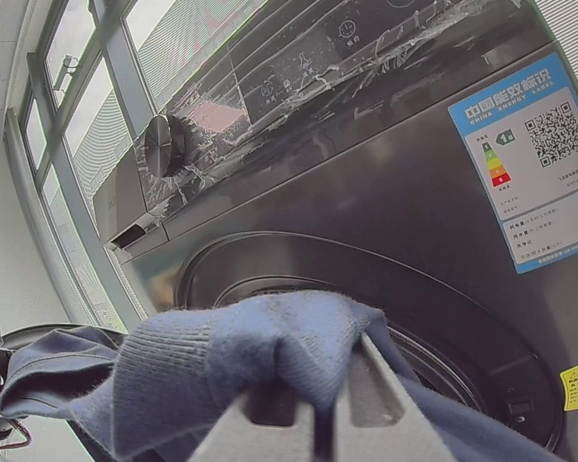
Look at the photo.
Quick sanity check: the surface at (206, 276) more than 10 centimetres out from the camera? Yep.
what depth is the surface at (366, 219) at Depth: 19.4 centimetres.
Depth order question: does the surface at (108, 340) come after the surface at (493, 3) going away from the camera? Yep.
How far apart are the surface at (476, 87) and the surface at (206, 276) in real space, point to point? Roughly 30.8 centimetres in a straight line.
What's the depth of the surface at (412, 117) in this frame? Roughly 14.8 centimetres.
